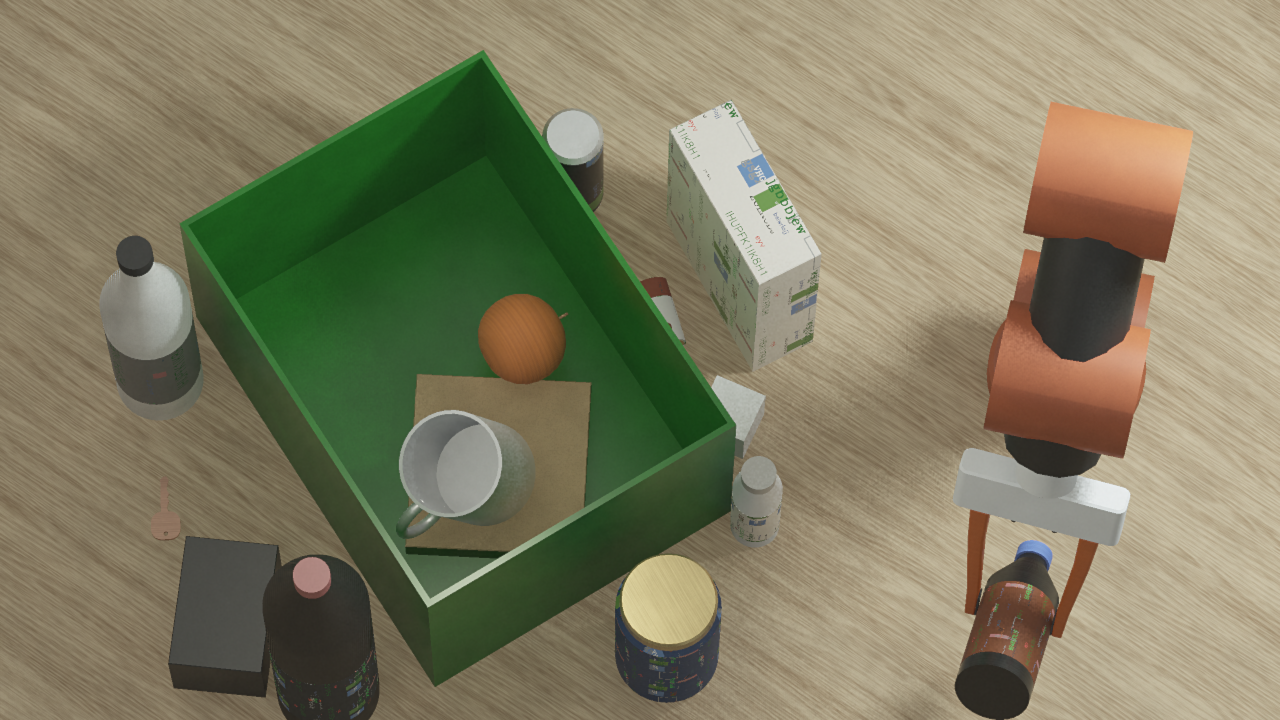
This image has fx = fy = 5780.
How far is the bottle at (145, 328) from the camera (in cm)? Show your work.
True size ≈ 7.4 cm
Opposite edges: (106, 337), (192, 318)
Size in the image = √((192 − 106)² + (337 − 318)²) = 88 px
Distance from the camera = focal length × true size / size in the image = 5780 × 7.4 / 88 = 486.0 cm
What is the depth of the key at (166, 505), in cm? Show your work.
True size ≈ 5.5 cm
Opposite edges: (166, 477), (166, 539)
Size in the image = 539 − 477 = 62 px
Distance from the camera = focal length × true size / size in the image = 5780 × 5.5 / 62 = 512.7 cm
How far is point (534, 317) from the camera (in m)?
4.967
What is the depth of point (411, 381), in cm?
503.9
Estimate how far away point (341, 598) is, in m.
4.687
